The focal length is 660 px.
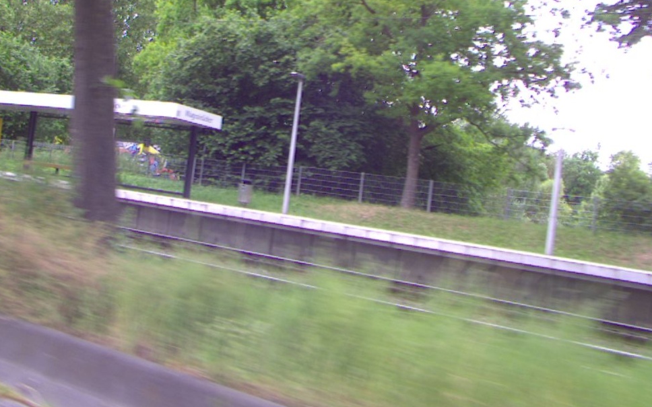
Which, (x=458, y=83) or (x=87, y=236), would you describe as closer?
(x=87, y=236)

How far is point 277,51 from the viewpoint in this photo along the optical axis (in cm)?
2482

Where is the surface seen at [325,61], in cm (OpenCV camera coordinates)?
(-7, -482, 2327)

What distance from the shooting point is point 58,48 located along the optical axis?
4075 cm

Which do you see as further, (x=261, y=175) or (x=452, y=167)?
(x=452, y=167)

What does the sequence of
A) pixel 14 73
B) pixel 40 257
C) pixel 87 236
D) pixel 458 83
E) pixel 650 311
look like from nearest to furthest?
pixel 40 257 < pixel 87 236 < pixel 650 311 < pixel 458 83 < pixel 14 73

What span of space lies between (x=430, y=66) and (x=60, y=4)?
3623 centimetres

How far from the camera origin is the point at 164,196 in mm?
21252

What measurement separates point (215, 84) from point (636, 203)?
50.7ft

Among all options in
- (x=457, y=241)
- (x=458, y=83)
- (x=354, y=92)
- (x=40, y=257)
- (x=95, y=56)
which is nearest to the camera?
(x=40, y=257)

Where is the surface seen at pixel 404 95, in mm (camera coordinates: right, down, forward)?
(2535, -3421, 22083)

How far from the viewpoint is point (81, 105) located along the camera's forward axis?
20.6 ft

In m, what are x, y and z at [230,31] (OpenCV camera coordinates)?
(-3.58, -6.13, 24.14)

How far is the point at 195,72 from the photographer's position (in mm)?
24396

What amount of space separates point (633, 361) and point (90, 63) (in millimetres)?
8093

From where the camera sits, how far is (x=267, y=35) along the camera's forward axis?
24.8 m

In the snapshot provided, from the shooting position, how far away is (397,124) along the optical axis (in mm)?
24865

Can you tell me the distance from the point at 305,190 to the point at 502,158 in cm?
1158

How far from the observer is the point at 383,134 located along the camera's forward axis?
27417 mm

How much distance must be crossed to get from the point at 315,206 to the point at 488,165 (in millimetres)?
12889

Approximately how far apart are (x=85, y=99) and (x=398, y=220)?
15628mm

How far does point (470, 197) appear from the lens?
3512 centimetres

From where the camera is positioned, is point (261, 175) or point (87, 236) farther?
point (261, 175)
